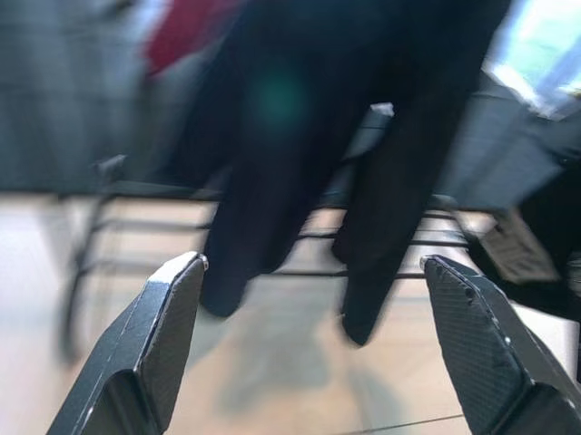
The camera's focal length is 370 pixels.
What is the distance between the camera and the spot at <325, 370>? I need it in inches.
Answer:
That's 31.6 in.
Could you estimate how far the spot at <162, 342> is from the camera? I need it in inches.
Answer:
That's 3.0 in.
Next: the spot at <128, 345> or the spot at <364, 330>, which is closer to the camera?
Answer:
Going with the spot at <128, 345>.
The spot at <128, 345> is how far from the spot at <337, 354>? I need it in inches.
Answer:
~32.2 in
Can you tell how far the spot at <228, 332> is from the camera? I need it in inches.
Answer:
I'd estimate 32.5 in.
